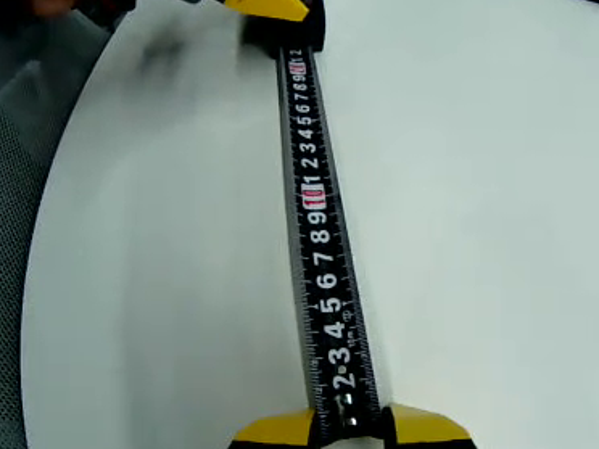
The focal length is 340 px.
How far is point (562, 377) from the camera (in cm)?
12.3
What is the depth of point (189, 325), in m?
0.14
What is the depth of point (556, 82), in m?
0.20
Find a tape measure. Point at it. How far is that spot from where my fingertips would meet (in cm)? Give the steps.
Where the fingertips would meet: at (351, 405), depth ≈ 12.5 cm
Tape measure: at (337, 359), depth ≈ 11.7 cm
Forward = object depth - fingertip depth = 11.7 - 12.5 = -0.8 cm
Right of the fingertips ≈ -0.5 cm
Down from the fingertips ≈ -2.3 cm
Distance = sqrt(forward^2 + right^2 + down^2) = sqrt((-0.8)^2 + (-0.5)^2 + (-2.3)^2) = 2.5 cm
